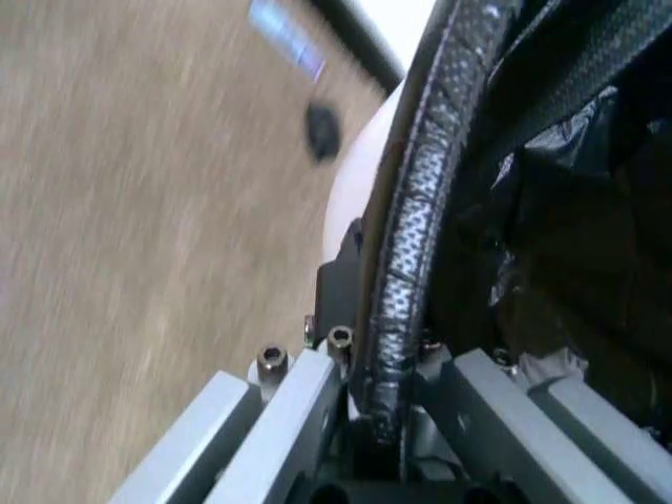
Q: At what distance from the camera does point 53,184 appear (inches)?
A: About 11.1 in from the camera.
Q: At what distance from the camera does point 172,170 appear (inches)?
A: About 13.7 in from the camera.
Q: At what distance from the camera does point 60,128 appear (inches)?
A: About 11.3 in from the camera.
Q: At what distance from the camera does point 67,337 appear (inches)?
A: About 11.0 in from the camera.
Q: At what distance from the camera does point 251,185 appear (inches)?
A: About 16.1 in from the camera.
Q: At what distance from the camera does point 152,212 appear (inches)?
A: About 13.1 in from the camera.
